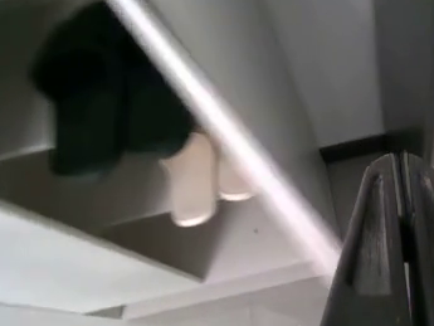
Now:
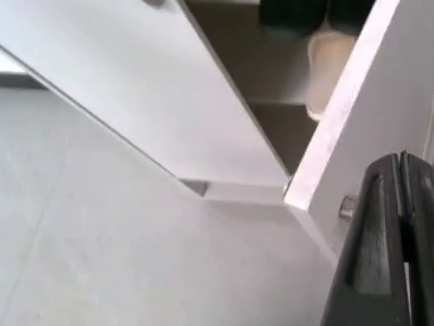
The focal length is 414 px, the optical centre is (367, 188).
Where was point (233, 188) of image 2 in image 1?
[151, 299]
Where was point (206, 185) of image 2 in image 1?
[122, 308]
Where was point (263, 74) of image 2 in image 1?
[123, 193]
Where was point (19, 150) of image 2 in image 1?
out of view
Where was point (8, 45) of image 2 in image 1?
out of view
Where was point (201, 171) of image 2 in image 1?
[101, 301]
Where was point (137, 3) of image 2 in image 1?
out of view
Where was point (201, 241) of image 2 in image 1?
out of view
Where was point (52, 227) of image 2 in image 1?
out of view
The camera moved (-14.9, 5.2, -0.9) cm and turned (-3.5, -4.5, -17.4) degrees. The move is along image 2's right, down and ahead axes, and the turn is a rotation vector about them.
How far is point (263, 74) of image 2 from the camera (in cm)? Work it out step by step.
In image 1: (123, 193)
Lens distortion: small
With the camera's turn undone = (123, 193) rotated by (3.5, 4.5, 17.4) degrees = (176, 102)
Parallax in x = 176 - 263 = -87 px
Pixels from centre = 176 - 367 = -191 px
Depth = (focal length * move right - pixels from centre * move ahead) / parallax = (414 * (-14.9) - (-191) * (-0.9)) / (-87) = (-6168.6 - 171.9) / (-87) = -6340.5 / (-87) = 72.9 cm
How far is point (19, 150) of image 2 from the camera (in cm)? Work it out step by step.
In image 1: out of view, so can't triangulate
Estimated depth ≈ 116.9 cm
